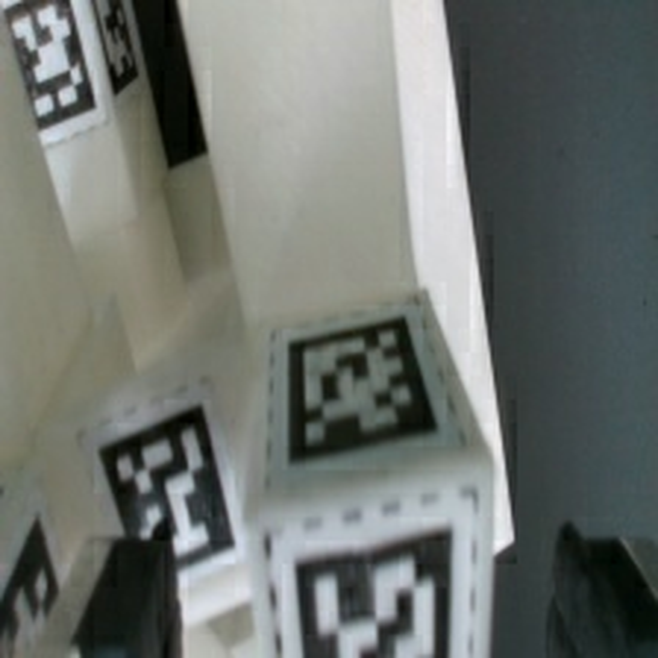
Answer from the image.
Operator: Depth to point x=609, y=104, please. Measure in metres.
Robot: 0.171 metres
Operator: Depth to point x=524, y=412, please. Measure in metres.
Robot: 0.201 metres
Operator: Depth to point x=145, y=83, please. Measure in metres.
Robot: 0.157 metres
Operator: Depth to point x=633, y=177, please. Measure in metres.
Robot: 0.178 metres
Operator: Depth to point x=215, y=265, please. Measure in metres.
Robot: 0.170 metres
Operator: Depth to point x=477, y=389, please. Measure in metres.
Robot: 0.160 metres
